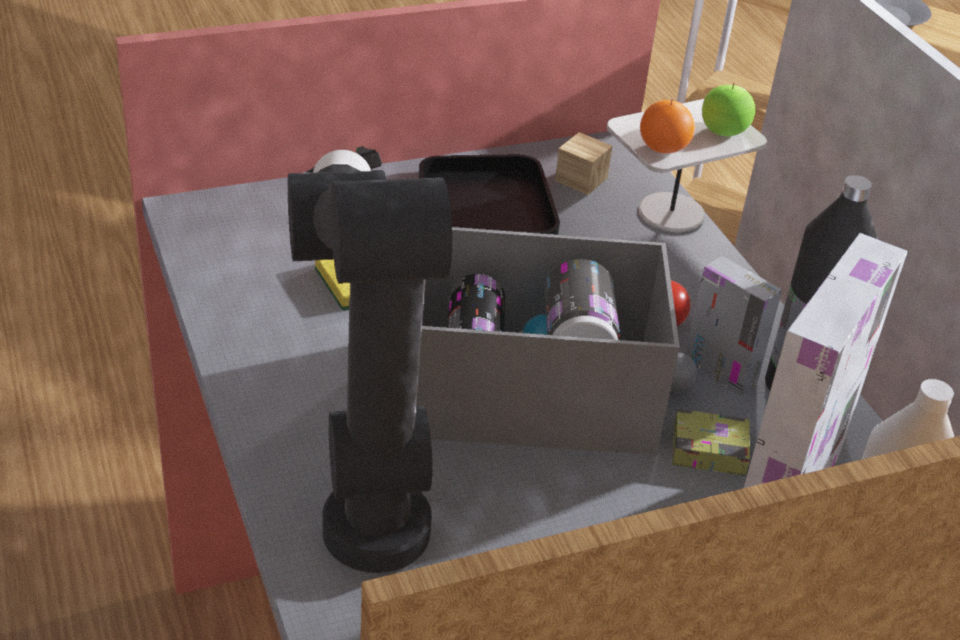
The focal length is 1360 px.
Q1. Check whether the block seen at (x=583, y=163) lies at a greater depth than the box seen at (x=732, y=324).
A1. yes

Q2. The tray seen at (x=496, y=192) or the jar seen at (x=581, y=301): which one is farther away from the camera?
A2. the tray

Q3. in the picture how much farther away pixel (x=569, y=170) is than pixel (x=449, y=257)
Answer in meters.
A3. 0.9m

